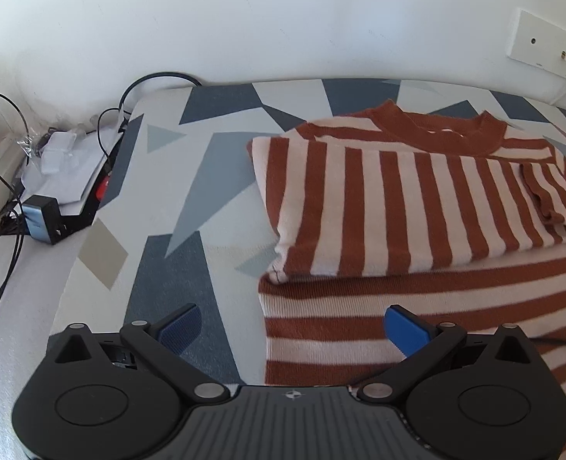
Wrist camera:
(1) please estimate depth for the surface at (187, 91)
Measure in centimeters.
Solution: Depth: 36.4cm.
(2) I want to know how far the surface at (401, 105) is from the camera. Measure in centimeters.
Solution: Maybe 30.9cm.
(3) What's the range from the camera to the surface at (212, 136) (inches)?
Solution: 12.4in or so.
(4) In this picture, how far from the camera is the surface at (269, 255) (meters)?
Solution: Somewhere near 0.223m.
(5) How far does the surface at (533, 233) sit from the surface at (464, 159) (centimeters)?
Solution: They're about 10.1cm apart.
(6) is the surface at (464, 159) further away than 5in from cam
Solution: Yes
